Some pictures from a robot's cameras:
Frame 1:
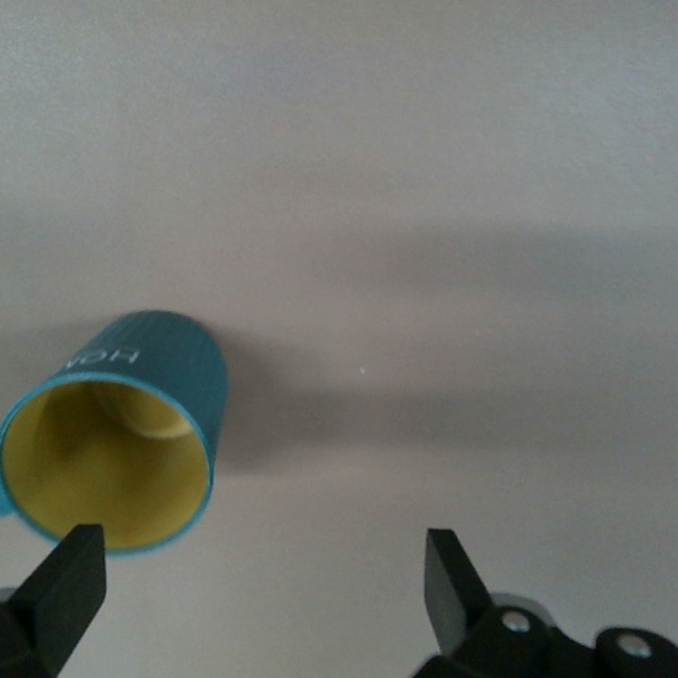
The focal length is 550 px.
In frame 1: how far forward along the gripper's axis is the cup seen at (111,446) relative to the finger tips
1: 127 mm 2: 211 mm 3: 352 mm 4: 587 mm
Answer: 1
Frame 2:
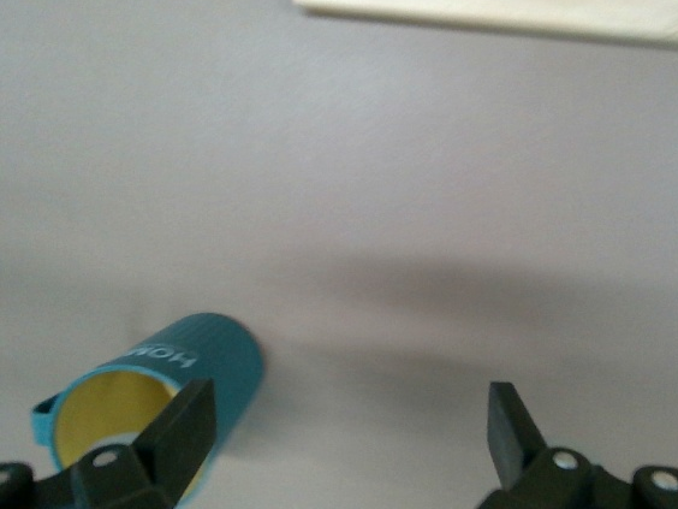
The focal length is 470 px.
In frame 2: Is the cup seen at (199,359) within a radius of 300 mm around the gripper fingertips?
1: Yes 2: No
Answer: 1
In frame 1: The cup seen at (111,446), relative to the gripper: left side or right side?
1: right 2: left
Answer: 2
